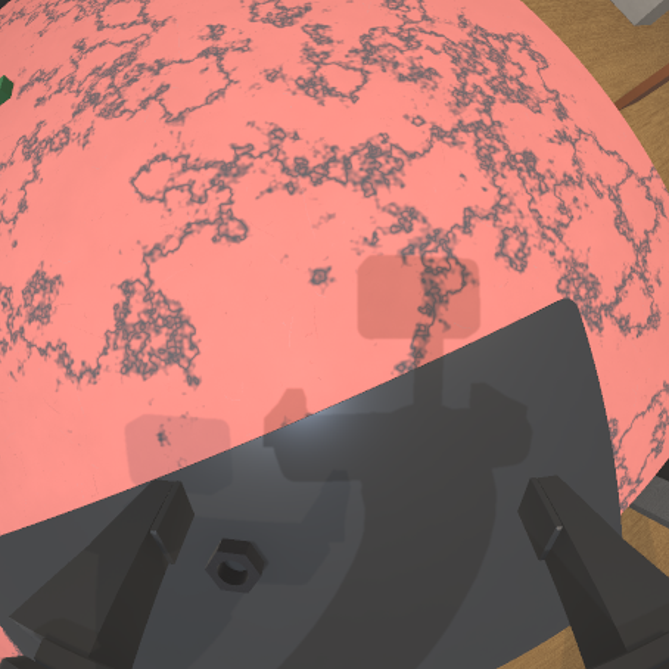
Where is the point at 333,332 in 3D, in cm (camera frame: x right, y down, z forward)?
(0.0, -0.1, 21.1)

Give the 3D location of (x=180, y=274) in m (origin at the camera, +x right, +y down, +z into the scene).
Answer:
(-0.094, -0.037, 0.207)

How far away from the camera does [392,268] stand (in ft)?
0.698

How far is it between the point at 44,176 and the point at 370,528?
1.156 ft

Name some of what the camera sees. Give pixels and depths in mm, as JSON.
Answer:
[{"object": "nut", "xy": [232, 575], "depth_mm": 197}]

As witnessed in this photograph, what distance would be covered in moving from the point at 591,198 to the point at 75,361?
15.55 inches

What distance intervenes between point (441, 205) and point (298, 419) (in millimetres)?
159

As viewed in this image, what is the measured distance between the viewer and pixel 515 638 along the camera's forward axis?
0.695 feet

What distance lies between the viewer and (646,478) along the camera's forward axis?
8.69 inches

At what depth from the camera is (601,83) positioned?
43.40 inches

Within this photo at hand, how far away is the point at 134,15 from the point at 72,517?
42.6 centimetres

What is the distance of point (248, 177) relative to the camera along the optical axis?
21.0 cm

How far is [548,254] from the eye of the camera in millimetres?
218

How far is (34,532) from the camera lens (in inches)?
7.73

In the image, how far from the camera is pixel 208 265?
0.208 m
